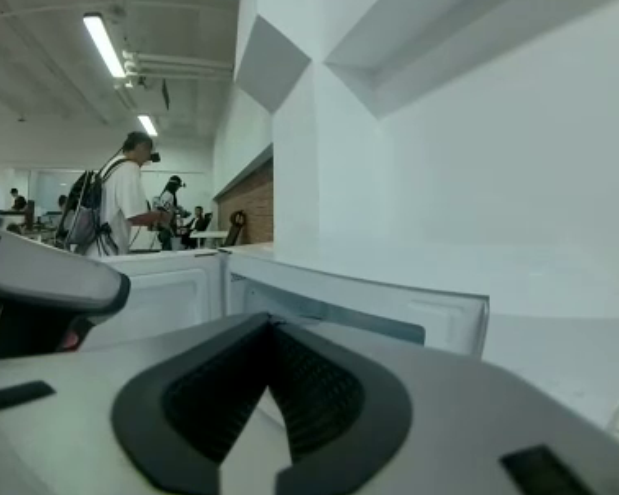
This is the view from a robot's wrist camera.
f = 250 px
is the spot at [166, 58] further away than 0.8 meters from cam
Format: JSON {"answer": true}
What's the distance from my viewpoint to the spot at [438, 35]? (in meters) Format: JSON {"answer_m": 0.381}
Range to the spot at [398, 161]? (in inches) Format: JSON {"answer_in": 22.6}
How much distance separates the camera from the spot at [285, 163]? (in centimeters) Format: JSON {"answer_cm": 76.6}
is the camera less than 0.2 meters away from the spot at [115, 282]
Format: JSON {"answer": true}
